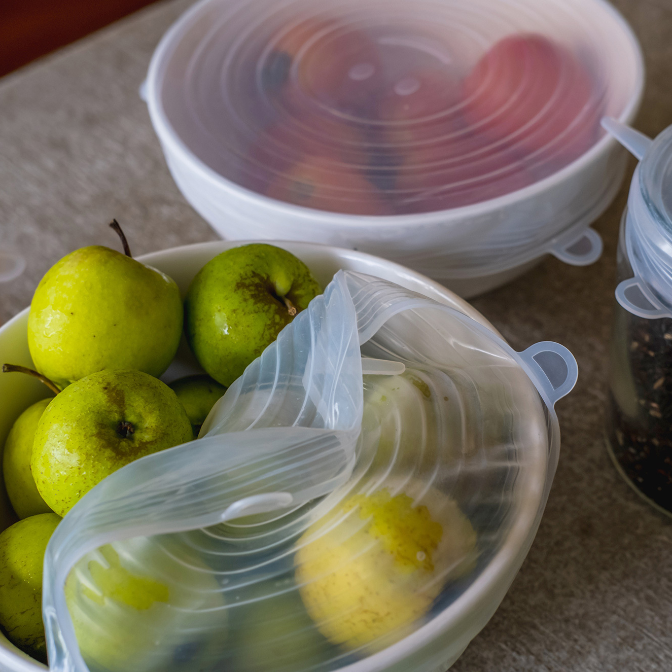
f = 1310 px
Question: Range to the green apple at 146,607, in m? Just the number.
Answer: 0.519

Question: Estimate depth: the yellow fruit at 380,562. Use m. Just the number.
Answer: 0.528

Question: Say whether the white bowl rim at 367,662 is located less than 0.3 metres from the camera that shot this.
Answer: no

Question: Would the spot at pixel 324,355 be farther from the viewpoint than the spot at pixel 323,264?
Answer: no

Question: Please verify whether the lens is less than 0.73 metres from the spot at pixel 345,313.
Answer: yes

